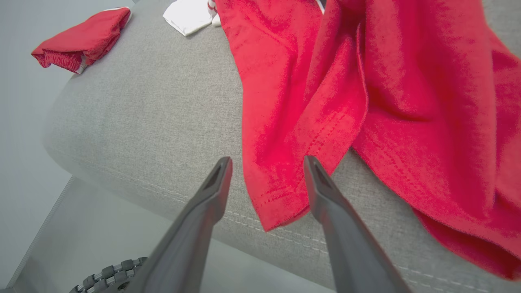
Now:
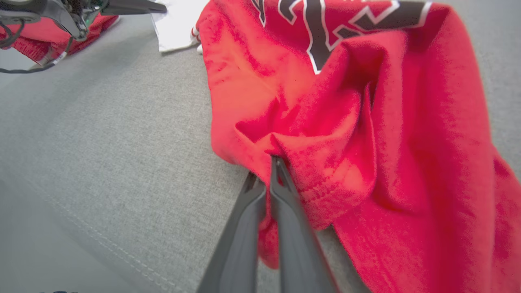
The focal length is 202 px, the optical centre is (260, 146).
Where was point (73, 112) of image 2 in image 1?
[122, 104]
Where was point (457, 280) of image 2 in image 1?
[472, 160]
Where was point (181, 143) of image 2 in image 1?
[220, 107]
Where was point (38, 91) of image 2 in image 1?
[86, 95]
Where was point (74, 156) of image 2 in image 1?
[135, 138]
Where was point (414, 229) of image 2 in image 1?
[432, 131]
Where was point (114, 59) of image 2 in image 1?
[140, 51]
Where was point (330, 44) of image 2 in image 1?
out of view
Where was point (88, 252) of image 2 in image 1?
[167, 205]
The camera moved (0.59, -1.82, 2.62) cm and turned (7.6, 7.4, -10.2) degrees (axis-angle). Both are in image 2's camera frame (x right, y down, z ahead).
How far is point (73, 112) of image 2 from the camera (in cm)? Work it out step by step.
Same point in image 1: (122, 104)
Lens distortion: too large to triangulate
Depth by eye ≈ 22.9 cm
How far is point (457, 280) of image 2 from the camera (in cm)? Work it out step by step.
Same point in image 1: (472, 160)
Lens distortion: too large to triangulate
Depth by eye ≈ 7.9 cm
